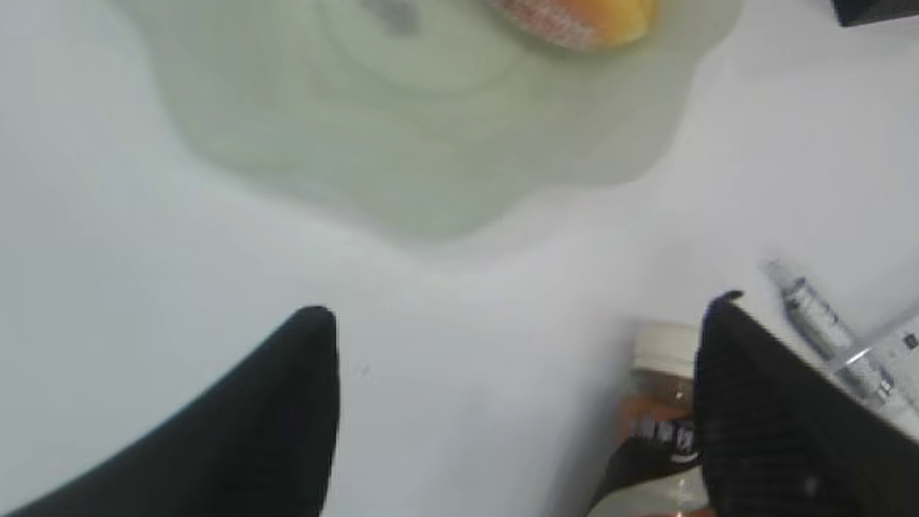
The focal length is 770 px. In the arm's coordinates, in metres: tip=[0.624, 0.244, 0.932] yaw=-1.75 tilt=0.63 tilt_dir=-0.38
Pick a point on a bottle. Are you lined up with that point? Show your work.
Bottle: pixel (651, 513)
Where the gripper would land if lowered vertically: (444, 356)
Gap right in the image ≈ 0.061 m
Gap up in the image ≈ -0.045 m
Image right, in the arm's axes = (cos(yaw), sin(yaw)) = (cos(-1.75), sin(-1.75)) = (-0.178, -0.984)
Image up, in the arm's axes = (-sin(yaw), cos(yaw)) = (0.984, -0.178)
Move = gap right × image right + gap up × image up = 0.061 × (-0.178, -0.984) + (-0.045) × (0.984, -0.178) = (-0.055, -0.052) m
New position = tip + move = (0.624, 0.244) + (-0.055, -0.052) = (0.569, 0.192) m
Distance to move = √((-0.055)² + (-0.052)²) = 0.076 m
Lined up (within 0.02 m)? 0.076 ≥ 0.02, so no
